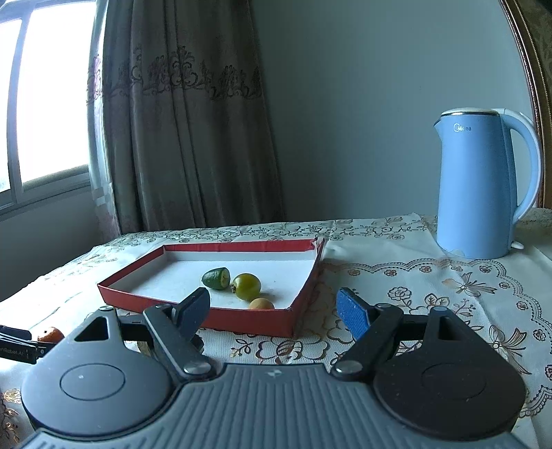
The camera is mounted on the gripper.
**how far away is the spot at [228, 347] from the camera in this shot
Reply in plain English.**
23.8 cm.

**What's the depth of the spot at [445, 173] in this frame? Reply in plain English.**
Estimated at 34.8 cm.

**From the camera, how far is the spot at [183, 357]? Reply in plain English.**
6.0 cm from the camera.

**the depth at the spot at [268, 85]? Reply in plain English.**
It's roughly 123.8 cm from the lens.

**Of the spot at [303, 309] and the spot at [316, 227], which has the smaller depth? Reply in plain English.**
That would be the spot at [303, 309].

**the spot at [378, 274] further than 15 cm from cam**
Yes

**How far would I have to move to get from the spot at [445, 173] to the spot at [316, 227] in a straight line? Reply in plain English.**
Around 30.7 cm, point to point.

